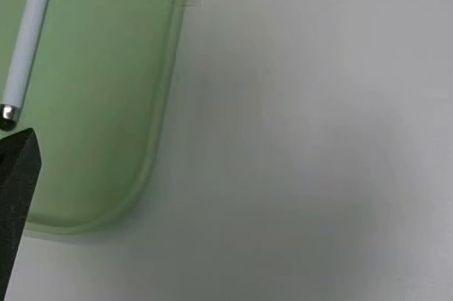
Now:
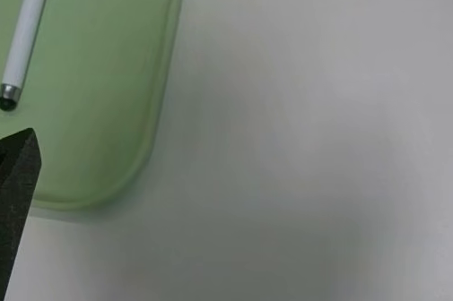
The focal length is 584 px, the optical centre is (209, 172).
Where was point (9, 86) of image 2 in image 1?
[8, 106]
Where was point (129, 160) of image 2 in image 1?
[130, 182]
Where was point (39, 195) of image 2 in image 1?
[42, 211]
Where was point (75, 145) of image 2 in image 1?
[76, 166]
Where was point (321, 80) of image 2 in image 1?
[324, 100]
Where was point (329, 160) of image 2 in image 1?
[332, 183]
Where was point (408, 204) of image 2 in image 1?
[412, 229]
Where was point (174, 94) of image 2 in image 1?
[175, 114]
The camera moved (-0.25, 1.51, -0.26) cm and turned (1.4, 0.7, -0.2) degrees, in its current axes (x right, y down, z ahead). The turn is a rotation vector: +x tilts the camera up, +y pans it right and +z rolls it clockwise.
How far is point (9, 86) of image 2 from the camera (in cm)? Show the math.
Match in image 1: (8, 106)
Lens distortion: small
Corrected for the turn = (8, 106) rotated by (-1.4, -0.7, 0.2) degrees = (1, 119)
Shift in y = 119 - 86 = 33 px
Pixels from centre = 119 - 172 = -53 px
Depth = (focal length * move down - pixels from centre * move ahead) / shift = (584 * 1.51 - (-53) * (-0.26)) / 33 = (881.84 - 13.78) / 33 = 868.06 / 33 = 26.3 cm
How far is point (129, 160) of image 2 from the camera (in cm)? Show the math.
Match in image 1: (130, 182)
Lens distortion: small
Corrected for the turn = (130, 182) rotated by (-1.4, -0.7, 0.2) degrees = (123, 196)
Shift in y = 196 - 160 = 36 px
Pixels from centre = 196 - 172 = 24 px
Depth = (focal length * move down - pixels from centre * move ahead) / shift = (584 * 1.51 - 24 * (-0.26)) / 36 = (881.84 - (-6.24)) / 36 = 888.08 / 36 = 24.7 cm
